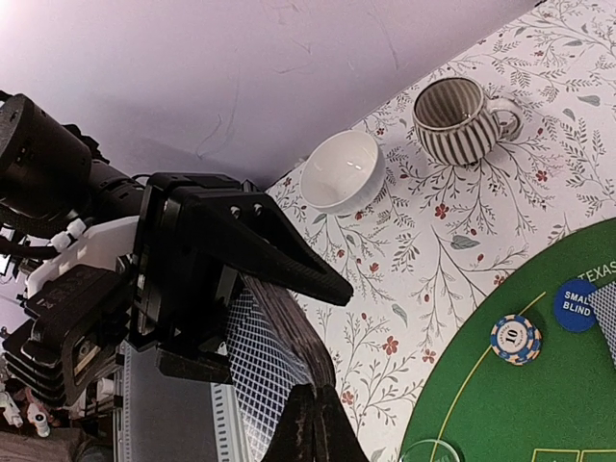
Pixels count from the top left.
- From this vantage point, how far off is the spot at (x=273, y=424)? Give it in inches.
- 4.0 in
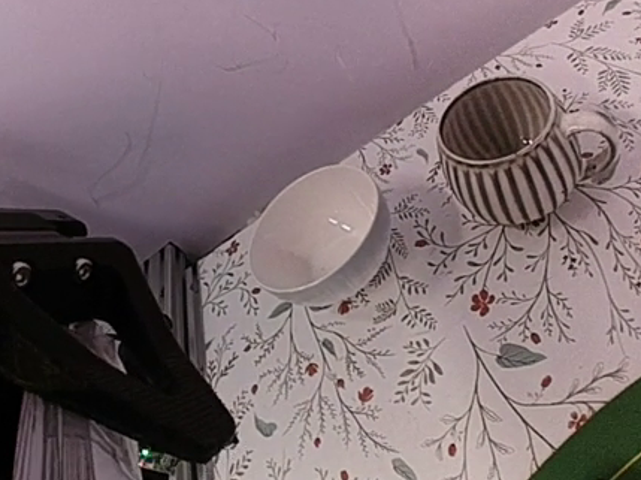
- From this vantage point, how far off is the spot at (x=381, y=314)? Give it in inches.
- 15.2 in
